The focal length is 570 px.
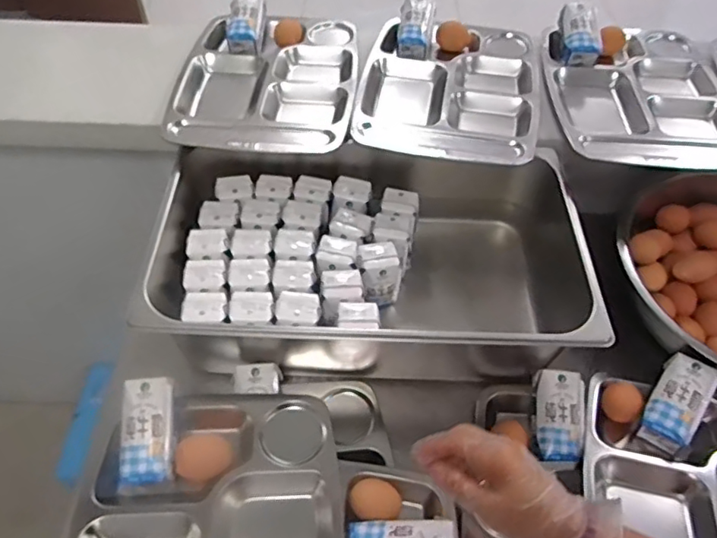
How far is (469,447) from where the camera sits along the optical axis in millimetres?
451

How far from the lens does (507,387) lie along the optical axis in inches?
27.56

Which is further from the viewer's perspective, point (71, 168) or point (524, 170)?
point (71, 168)

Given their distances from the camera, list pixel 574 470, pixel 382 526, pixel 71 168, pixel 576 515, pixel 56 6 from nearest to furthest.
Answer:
1. pixel 576 515
2. pixel 382 526
3. pixel 574 470
4. pixel 71 168
5. pixel 56 6

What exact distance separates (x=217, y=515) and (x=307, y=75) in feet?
2.042

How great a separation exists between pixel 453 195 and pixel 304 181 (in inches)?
8.91

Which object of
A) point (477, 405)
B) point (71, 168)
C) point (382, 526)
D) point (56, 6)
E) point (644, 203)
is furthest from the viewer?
point (56, 6)

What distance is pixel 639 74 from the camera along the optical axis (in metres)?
0.858

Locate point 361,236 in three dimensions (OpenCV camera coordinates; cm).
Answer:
(0.3, -4.2, 73.8)

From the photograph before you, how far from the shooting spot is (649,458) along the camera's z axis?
2.014 ft

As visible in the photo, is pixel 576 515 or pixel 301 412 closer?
pixel 576 515

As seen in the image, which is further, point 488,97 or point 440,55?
point 440,55

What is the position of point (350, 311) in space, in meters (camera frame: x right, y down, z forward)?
(-0.009, 0.050, 0.663)

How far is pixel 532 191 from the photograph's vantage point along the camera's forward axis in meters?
0.789

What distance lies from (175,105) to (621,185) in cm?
67.1

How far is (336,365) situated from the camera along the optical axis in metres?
0.690

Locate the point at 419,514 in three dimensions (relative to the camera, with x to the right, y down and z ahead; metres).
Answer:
(0.064, 0.255, 0.598)

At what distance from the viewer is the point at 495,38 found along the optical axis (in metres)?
0.883

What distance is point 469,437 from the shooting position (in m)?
0.463

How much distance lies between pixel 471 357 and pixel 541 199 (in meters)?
0.245

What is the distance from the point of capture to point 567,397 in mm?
645

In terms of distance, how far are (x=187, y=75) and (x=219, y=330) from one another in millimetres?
406

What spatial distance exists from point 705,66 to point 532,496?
2.458 feet
